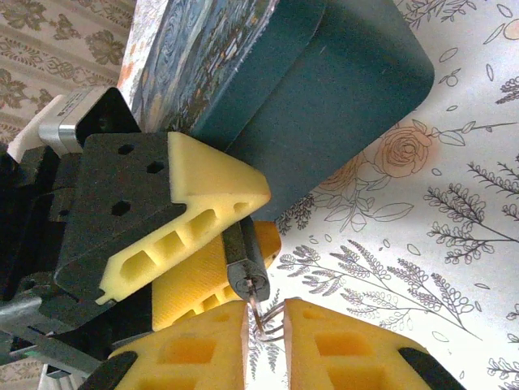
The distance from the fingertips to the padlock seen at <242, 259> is 0.018m.
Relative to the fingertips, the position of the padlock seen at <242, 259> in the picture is higher.
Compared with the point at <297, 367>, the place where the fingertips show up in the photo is higher.
